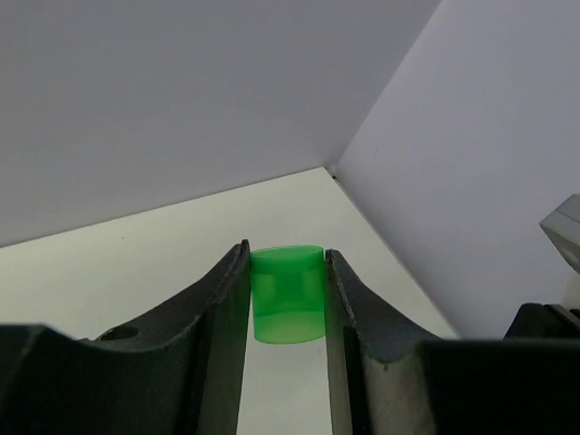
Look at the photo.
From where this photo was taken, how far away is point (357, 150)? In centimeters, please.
Approx. 91.0 cm
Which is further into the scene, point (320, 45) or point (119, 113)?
Point (320, 45)
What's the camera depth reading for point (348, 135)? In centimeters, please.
Approx. 88.5 cm
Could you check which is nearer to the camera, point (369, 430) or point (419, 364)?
Point (419, 364)
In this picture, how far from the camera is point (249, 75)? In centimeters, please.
Approx. 57.7 cm
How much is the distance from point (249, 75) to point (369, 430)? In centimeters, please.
Approx. 56.7 cm
